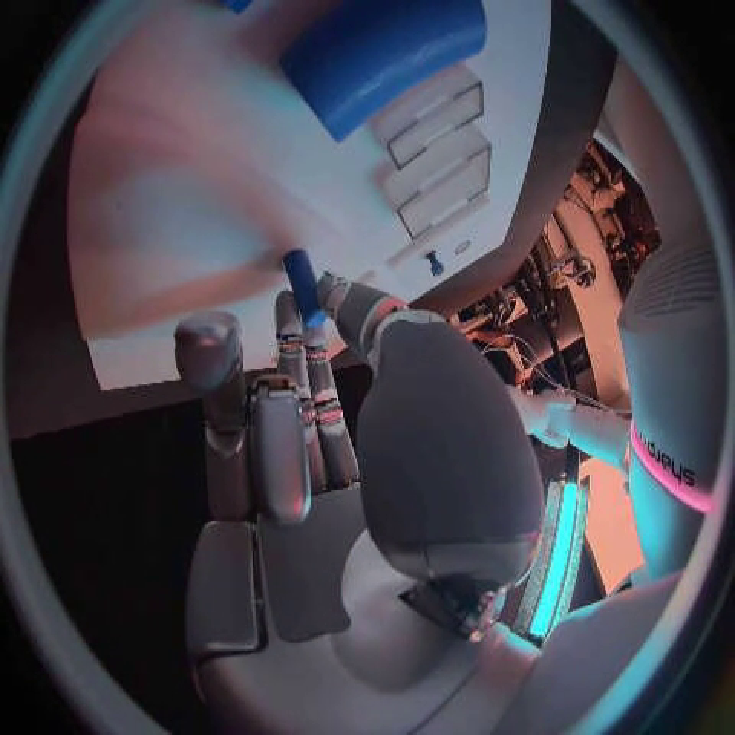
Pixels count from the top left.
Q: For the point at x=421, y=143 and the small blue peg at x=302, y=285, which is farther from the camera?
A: the small blue peg at x=302, y=285
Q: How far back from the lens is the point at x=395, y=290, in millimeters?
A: 260 mm
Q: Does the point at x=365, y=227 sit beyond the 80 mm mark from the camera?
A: yes
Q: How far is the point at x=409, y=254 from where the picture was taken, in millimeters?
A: 191 mm
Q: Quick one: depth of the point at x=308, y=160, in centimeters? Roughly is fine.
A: 8 cm
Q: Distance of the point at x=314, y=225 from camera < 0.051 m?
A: no
